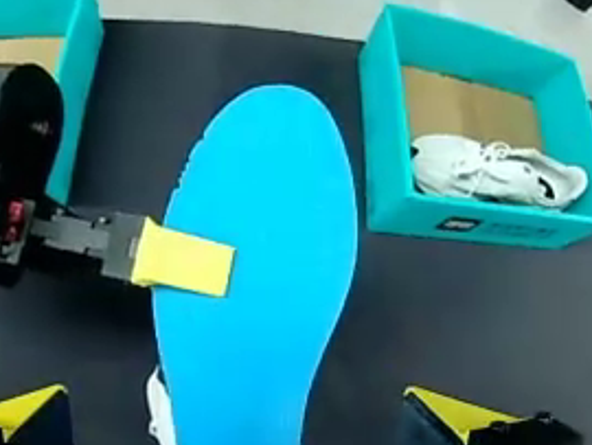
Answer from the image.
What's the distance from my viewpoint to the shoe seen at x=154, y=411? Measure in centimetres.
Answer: 50.2
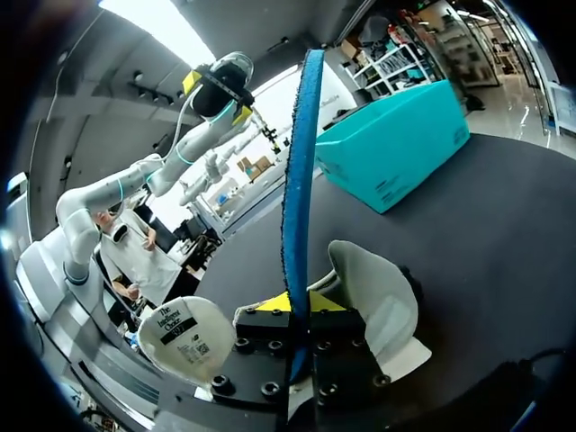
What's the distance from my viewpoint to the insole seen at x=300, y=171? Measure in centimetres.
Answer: 7.5
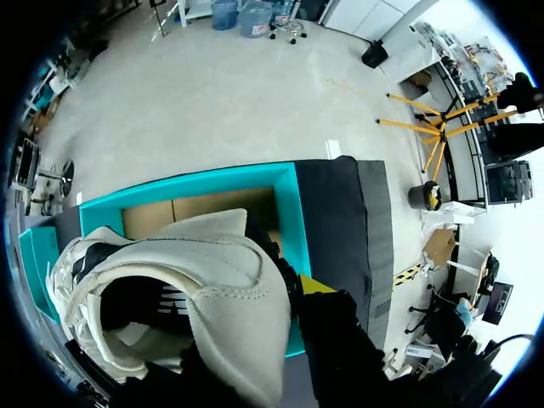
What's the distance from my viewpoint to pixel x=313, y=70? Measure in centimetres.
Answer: 124.9
